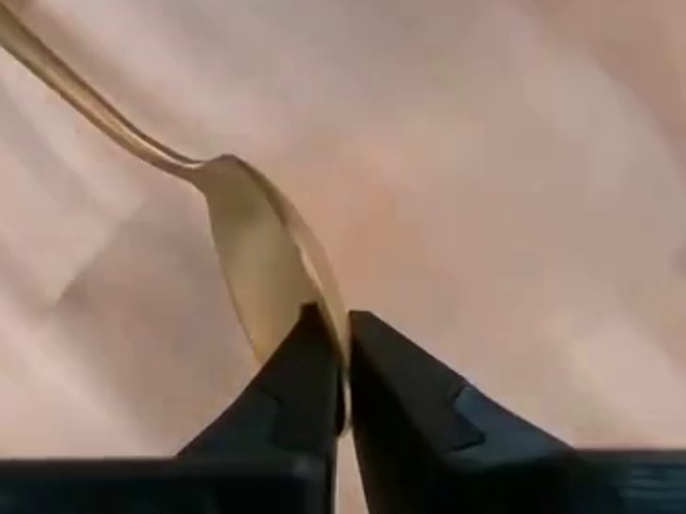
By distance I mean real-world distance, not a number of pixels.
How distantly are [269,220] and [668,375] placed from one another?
0.090 meters

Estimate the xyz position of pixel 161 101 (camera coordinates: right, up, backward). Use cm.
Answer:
(-4.0, 3.5, -12.8)

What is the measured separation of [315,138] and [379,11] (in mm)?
29

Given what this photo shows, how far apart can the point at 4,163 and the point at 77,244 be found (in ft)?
0.086

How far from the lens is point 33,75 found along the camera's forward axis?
5.08 inches

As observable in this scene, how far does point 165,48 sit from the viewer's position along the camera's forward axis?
4.92 inches

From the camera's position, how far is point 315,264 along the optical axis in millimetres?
112

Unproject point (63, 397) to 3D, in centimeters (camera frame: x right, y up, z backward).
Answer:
(-7.2, -3.6, -14.8)

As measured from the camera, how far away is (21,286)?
0.142 metres

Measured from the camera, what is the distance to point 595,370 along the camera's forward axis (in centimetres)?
13.3

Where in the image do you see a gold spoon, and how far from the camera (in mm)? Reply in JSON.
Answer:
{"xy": [264, 257], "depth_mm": 119}

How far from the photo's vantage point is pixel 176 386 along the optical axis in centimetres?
14.4

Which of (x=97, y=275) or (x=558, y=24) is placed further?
(x=97, y=275)

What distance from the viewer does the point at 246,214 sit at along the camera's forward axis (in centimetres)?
12.3

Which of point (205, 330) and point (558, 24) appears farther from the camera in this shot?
point (205, 330)

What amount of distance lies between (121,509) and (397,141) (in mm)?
101

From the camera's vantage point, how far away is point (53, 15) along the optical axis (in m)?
0.125
